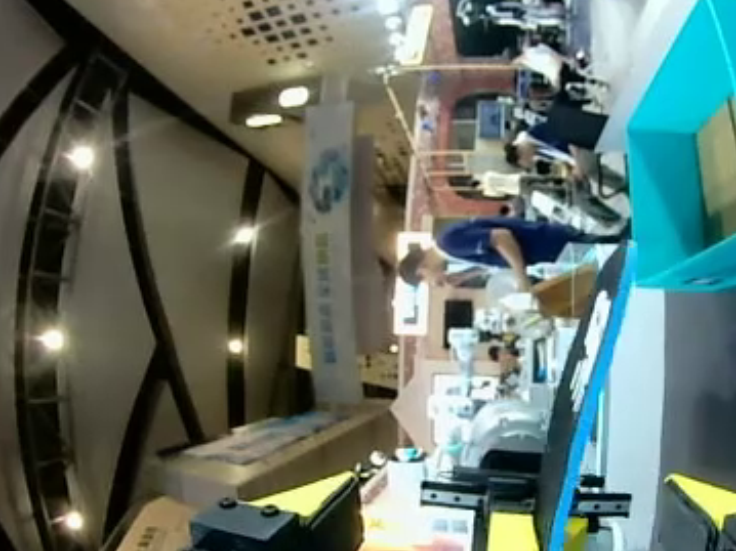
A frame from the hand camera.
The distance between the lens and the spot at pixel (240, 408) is 264.5 inches.
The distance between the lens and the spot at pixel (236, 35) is 226.0 inches.
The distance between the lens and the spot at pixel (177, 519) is 181.2 inches.
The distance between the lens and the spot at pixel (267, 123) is 276.6 inches.
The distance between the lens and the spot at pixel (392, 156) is 281.1 inches.
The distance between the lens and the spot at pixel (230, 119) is 279.5 inches.
